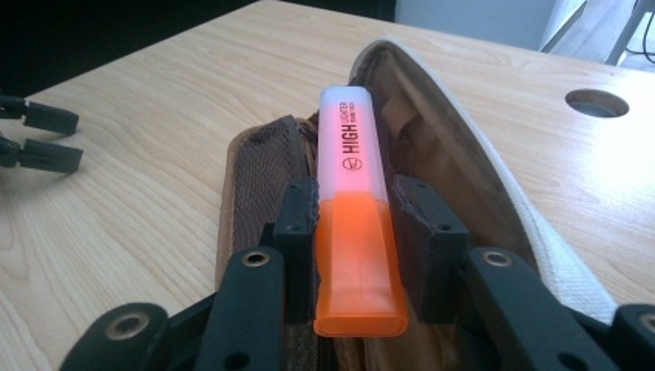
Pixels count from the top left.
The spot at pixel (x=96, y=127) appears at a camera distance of 14.1 inches.
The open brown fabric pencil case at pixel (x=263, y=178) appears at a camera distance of 7.9 inches.
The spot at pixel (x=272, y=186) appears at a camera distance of 7.6 inches.
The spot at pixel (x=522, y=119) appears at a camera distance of 11.9 inches.
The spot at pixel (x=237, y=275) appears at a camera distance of 2.5 inches.
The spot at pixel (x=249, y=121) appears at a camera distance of 13.4 inches.
